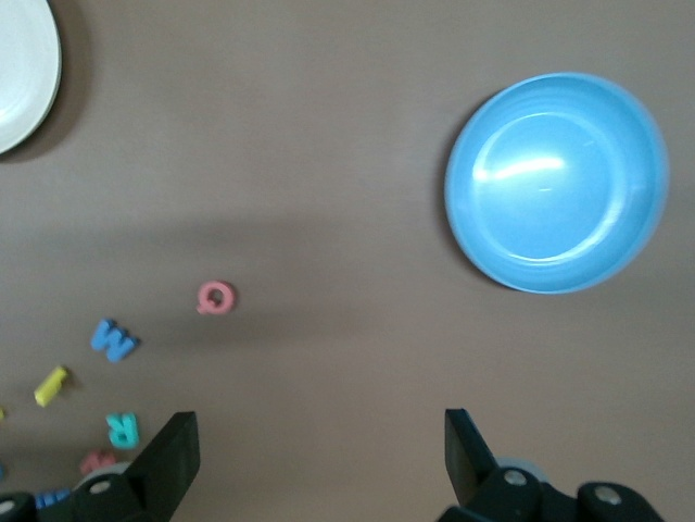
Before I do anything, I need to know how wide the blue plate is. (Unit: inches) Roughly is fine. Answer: 8 in
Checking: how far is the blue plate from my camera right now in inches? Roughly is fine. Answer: 16 in
